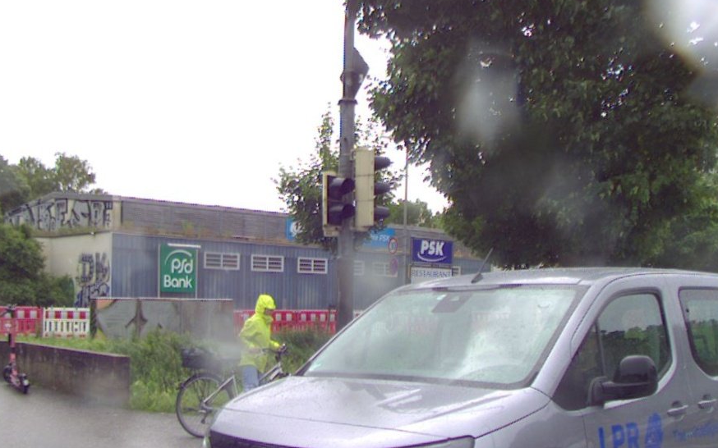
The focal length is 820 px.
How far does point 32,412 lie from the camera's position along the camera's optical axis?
9731mm

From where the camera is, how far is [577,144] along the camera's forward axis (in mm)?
14978

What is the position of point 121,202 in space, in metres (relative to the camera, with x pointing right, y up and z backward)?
(-11.17, 1.00, -37.72)

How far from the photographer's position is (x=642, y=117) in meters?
15.6

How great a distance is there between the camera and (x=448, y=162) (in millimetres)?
16804

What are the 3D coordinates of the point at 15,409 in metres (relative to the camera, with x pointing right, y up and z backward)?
(-4.37, -2.27, -9.79)

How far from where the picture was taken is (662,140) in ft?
50.3

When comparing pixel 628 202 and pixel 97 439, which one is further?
pixel 628 202

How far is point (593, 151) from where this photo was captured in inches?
597

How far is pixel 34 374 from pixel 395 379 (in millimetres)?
9586

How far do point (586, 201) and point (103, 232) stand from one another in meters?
24.9

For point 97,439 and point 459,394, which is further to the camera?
point 97,439

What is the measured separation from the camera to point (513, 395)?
354cm

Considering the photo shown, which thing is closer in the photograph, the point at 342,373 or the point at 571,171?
the point at 342,373

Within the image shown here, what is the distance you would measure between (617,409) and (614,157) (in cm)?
1205

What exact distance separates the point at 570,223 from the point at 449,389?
1207 centimetres

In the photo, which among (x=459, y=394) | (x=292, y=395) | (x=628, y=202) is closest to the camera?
(x=459, y=394)

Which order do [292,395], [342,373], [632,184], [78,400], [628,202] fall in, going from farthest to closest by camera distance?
[628,202] > [632,184] > [78,400] > [342,373] > [292,395]

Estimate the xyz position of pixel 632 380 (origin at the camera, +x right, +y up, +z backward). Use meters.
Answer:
(1.29, -0.72, -4.02)

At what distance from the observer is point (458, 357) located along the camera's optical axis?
5.80m

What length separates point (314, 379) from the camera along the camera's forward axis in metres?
4.32

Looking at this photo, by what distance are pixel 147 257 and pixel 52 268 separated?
19.2ft

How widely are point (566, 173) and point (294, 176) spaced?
968 centimetres
